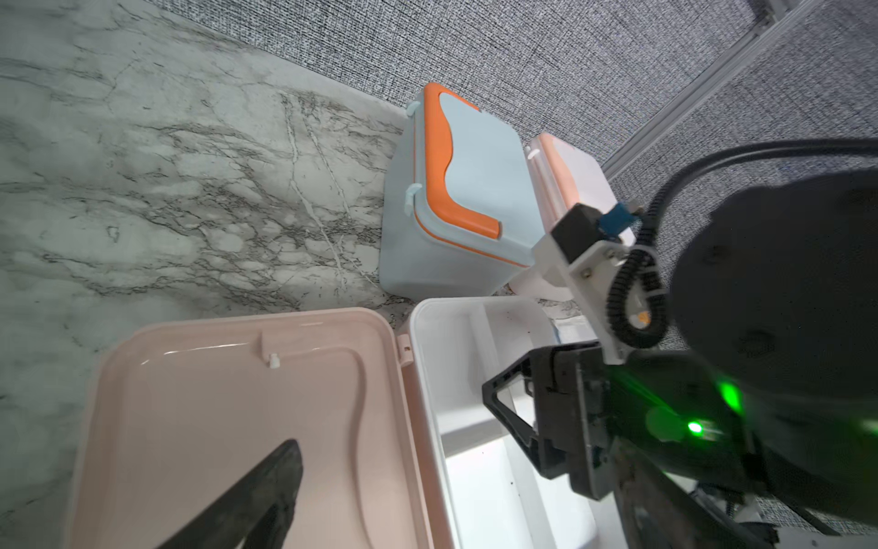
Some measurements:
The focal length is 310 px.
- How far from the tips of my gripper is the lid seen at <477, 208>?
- 233mm.
